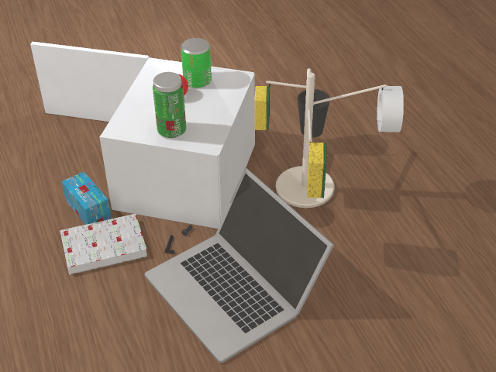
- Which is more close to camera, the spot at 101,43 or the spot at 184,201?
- The spot at 184,201, I think.
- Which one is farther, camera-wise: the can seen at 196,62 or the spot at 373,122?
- That would be the spot at 373,122.
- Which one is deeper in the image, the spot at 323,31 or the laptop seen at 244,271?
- The spot at 323,31 lies farther out.
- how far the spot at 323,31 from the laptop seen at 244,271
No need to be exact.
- About 1.1 m.
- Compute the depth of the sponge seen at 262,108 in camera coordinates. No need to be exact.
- About 1.9 m from the camera.
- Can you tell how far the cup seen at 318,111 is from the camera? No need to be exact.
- I'd say 2.2 m.
